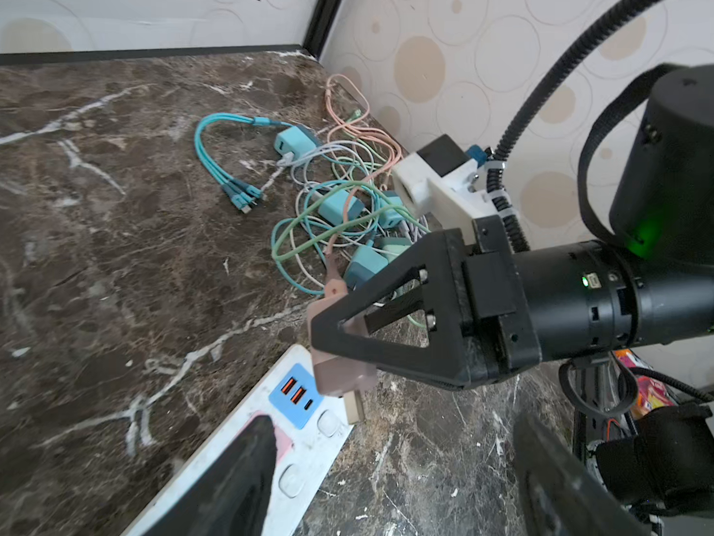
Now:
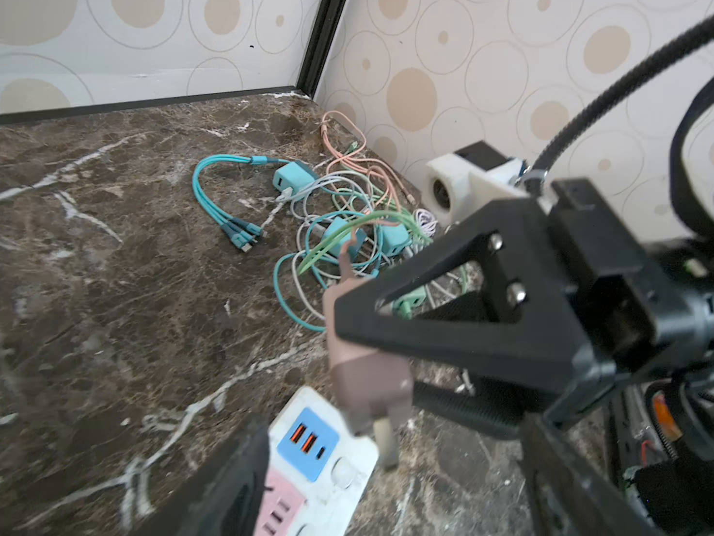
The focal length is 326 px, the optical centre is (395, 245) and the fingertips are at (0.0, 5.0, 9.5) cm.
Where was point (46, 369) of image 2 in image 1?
[55, 310]
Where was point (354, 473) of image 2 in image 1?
[338, 424]
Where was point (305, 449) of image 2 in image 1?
[294, 400]
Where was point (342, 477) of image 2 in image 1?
[327, 427]
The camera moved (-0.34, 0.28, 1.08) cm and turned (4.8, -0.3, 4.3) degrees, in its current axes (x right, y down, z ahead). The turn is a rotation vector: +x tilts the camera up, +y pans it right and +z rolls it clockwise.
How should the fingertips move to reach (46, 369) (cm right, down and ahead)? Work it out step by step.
Same point in image 1: (55, 310)
Lens distortion: small, but non-square pixels can throw off triangulation
Depth by eye ≈ 21.1 cm
Right of the camera ≈ -22.8 cm
Down from the camera ≈ 7.5 cm
From the fingertips = (right, down, depth) - fingertips = (-22.8, 7.5, 21.1) - (0.0, 5.0, 9.5) = (-22.8, 2.5, 11.6) cm
Between the fingers? no
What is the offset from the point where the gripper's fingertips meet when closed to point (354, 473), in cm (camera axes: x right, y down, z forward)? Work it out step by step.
Same point in image 1: (338, 424)
Lens distortion: small
Corrected for the turn = (338, 424) rotated by (-4.8, 0.3, -4.3) degrees = (352, 465)
Parallax in y = 465 - 473 = -8 px, too small to triangulate
Depth by eye ≈ 23.2 cm
Right of the camera ≈ -3.0 cm
Down from the camera ≈ 15.2 cm
From the fingertips = (right, down, depth) - fingertips = (-3.0, 15.2, 23.2) - (0.0, 5.0, 9.5) = (-3.0, 10.2, 13.7) cm
Between the fingers? no
